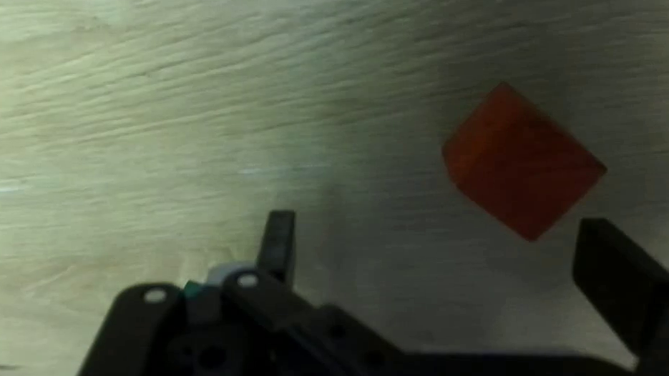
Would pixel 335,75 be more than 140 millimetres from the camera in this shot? Yes
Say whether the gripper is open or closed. The gripper is open, with its fingers spread apart.
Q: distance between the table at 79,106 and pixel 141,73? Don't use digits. Thirty-three millimetres
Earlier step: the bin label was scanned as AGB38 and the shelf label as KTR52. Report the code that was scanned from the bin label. AGB38
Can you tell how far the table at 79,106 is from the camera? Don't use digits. Two hundred twenty-eight millimetres
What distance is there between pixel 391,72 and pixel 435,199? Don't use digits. Sixty millimetres
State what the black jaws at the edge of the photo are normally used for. Gripping and picking up objects
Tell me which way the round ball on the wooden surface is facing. The object on the wooden surface is a cube-shaped block, not a round ball.
